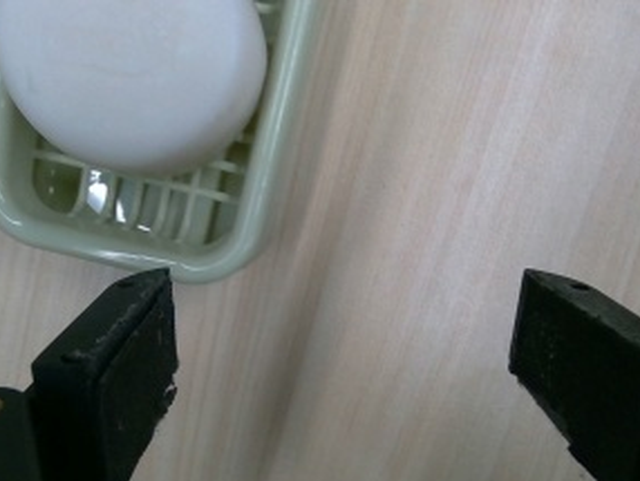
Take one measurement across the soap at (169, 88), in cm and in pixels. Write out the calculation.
Actual span ≈ 6.2 cm
Edges: (7, 88), (260, 88)
Apparent span = 260 − 7 = 253 px
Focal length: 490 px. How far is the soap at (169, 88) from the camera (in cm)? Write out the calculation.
Depth = focal length × actual span ÷ apparent span = 490 × 6.2 ÷ 253 = 12.0 cm
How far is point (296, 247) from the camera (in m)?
0.17
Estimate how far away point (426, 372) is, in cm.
17.8
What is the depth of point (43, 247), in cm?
14.3
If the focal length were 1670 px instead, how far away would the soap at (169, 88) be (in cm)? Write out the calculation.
Depth = focal length × actual span ÷ apparent span = 1670 × 6.2 ÷ 253 = 40.9 cm
